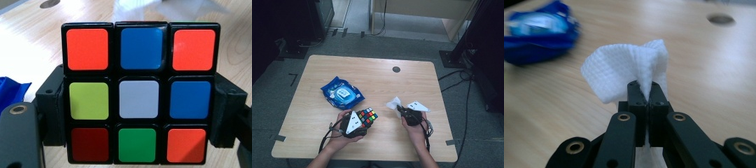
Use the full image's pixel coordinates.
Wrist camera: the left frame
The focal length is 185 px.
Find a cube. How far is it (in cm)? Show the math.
Position in the image: (140, 92)
Edges: (63, 91), (213, 93)
Size in the image = √((213 - 63)² + (93 - 91)²) = 150 px
Real size ≈ 6.3 cm
Depth = focal length × real size / size in the image = 185 × 6.3 / 150 = 7.8 cm
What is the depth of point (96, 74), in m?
0.08
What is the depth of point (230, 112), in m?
0.07
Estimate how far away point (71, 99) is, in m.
0.08
